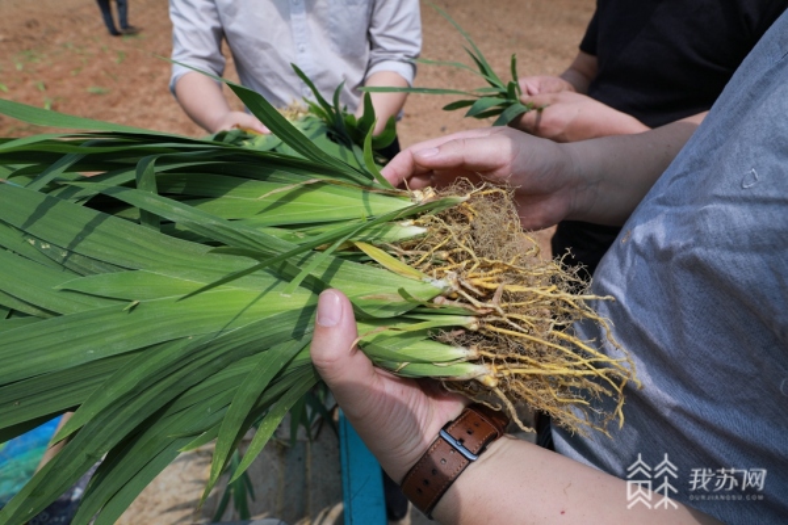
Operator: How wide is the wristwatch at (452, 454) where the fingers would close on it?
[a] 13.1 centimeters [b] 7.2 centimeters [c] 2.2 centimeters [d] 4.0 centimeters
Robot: c
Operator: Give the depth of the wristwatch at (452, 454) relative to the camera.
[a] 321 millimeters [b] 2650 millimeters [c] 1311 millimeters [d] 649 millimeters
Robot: a
